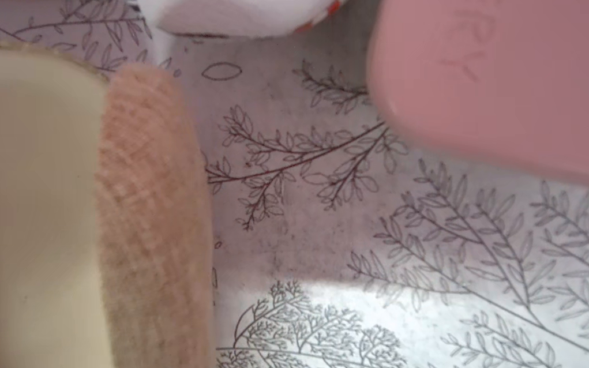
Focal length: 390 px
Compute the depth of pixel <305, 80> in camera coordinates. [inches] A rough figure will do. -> approx. 4 in
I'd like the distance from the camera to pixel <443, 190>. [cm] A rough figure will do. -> approx. 11 cm
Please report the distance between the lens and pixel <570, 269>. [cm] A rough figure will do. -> approx. 12 cm
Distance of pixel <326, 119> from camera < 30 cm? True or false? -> true
